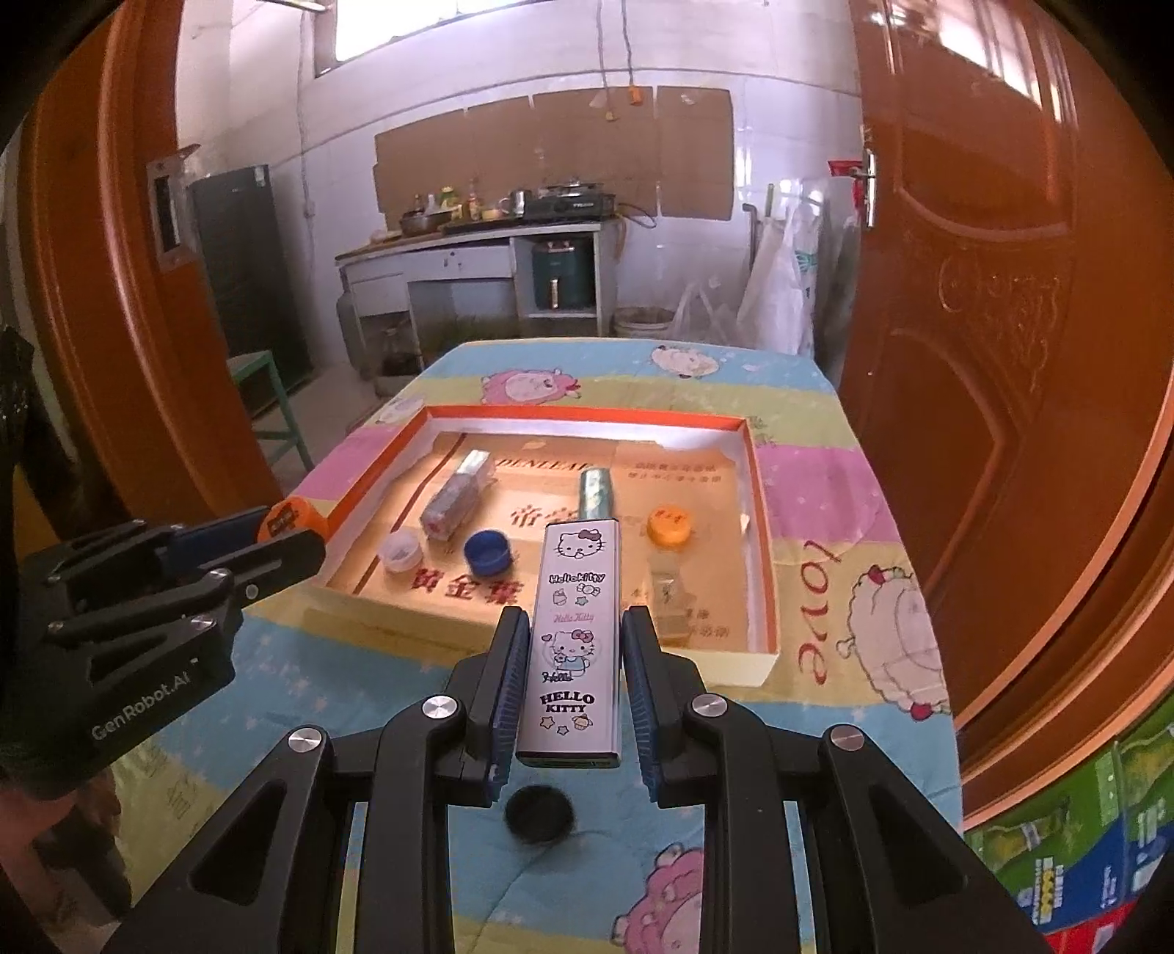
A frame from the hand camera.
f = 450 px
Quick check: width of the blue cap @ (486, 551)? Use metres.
My estimate is 0.029 m.

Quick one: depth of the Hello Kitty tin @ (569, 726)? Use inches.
Maybe 3.9 in.

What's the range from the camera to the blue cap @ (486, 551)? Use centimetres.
It's 28.9 cm away.

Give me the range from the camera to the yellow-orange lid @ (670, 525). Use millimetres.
The yellow-orange lid @ (670, 525) sits about 292 mm away.

